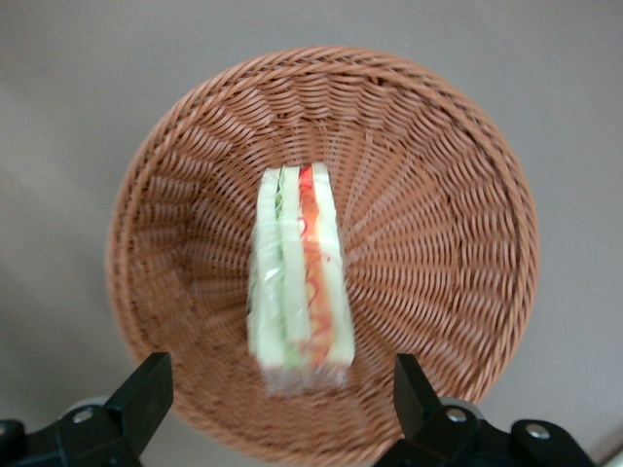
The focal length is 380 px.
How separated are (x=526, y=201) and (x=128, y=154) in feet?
0.966

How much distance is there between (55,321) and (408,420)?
311 millimetres

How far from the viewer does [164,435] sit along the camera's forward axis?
331 mm

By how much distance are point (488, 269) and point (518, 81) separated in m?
0.148

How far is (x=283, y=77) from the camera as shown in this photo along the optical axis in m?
0.243

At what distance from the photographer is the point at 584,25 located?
285mm

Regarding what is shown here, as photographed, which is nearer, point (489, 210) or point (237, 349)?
point (489, 210)

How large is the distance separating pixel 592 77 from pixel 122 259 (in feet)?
1.222

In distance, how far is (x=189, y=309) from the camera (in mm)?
296

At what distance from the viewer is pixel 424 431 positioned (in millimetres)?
97

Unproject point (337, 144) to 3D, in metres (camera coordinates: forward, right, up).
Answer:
(0.286, 0.018, 0.071)

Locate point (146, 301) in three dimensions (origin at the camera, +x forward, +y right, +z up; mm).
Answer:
(270, -120, -45)

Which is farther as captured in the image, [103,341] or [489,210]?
[103,341]

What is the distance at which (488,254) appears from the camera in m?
0.282

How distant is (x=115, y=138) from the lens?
0.292 m

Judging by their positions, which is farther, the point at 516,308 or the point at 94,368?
the point at 94,368

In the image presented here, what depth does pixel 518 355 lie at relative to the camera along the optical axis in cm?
32.5

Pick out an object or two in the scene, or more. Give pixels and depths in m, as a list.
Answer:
- sandwich (297,282): 0.203 m
- basket (438,243): 0.299 m
